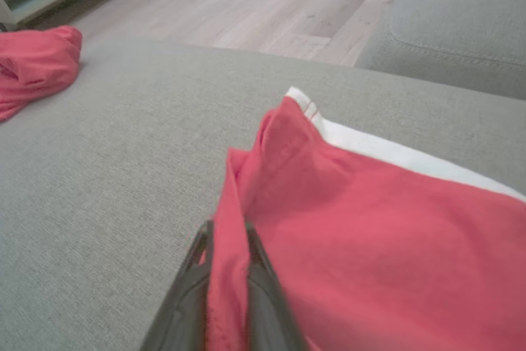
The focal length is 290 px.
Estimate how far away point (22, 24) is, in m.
1.537
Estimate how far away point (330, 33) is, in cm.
103.0
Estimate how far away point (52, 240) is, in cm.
21.4
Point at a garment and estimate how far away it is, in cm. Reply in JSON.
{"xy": [16, 66], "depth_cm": 33.6}
